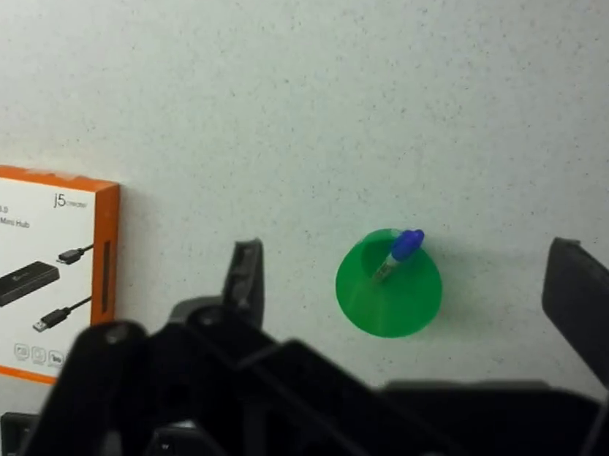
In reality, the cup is 0.078 metres wide.
